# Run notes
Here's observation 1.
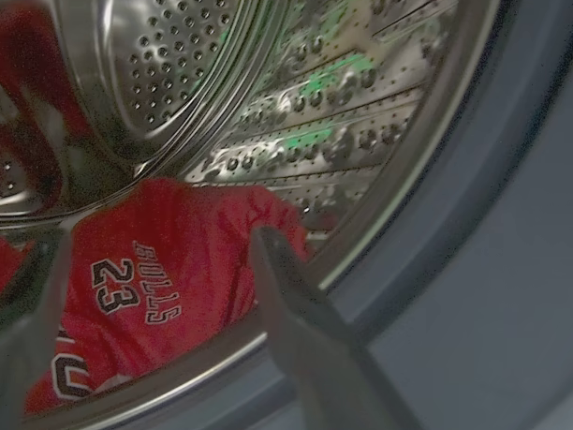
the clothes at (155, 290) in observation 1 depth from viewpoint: 299 mm
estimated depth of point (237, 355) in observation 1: 212 mm
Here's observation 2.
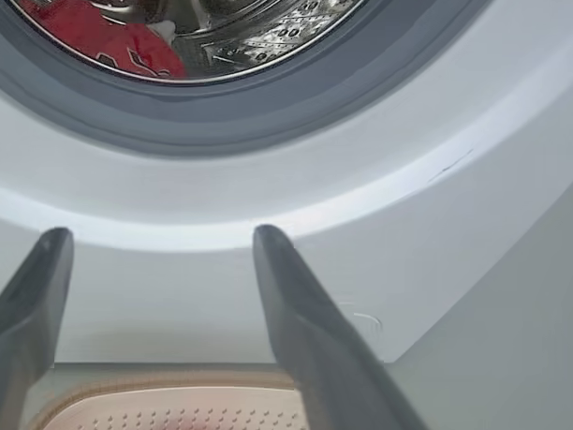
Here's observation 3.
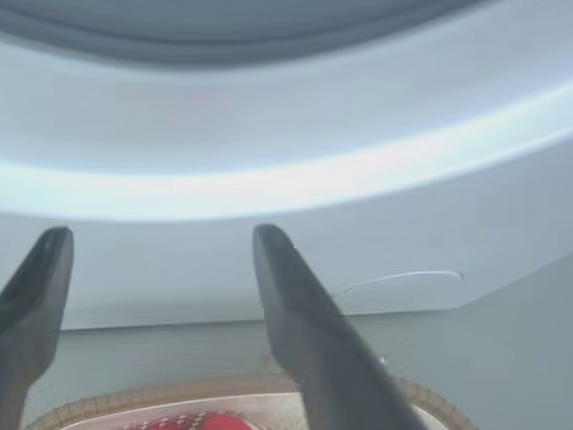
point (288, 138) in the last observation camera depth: 225 mm
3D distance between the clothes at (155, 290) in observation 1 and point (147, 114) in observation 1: 221 mm
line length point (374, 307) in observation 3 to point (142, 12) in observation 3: 344 mm
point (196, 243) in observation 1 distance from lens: 328 mm
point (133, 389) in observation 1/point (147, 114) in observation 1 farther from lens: point (147, 114) in observation 1
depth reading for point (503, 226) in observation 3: 313 mm
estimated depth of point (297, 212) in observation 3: 247 mm
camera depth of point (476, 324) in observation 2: 721 mm
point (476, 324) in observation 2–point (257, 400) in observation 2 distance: 429 mm
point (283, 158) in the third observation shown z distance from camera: 236 mm
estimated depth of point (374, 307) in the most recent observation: 435 mm
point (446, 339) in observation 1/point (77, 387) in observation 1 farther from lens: point (77, 387) in observation 1
